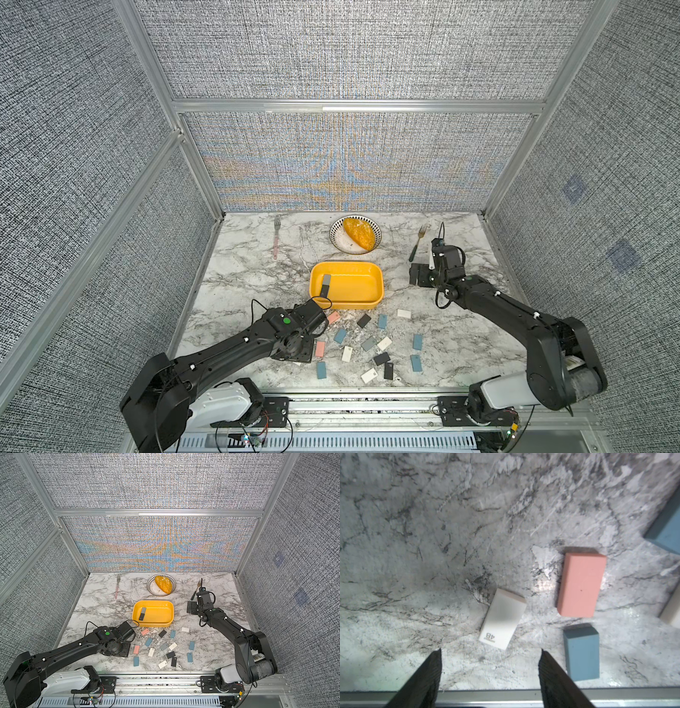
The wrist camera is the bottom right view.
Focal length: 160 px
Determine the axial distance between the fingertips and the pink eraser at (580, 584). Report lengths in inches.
1.3 in in the pointing direction.
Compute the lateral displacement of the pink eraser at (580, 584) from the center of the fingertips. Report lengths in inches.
2.6 in right to line up with the pink eraser at (580, 584).
